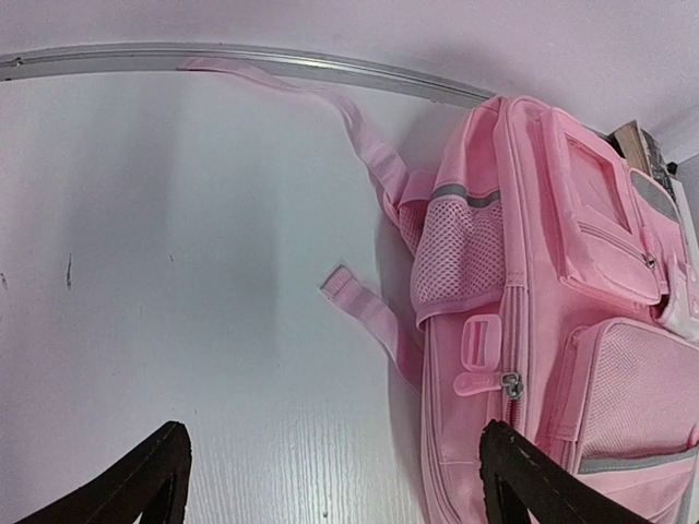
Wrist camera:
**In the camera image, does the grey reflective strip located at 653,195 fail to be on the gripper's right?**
no

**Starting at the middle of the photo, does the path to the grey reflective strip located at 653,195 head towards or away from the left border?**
away from

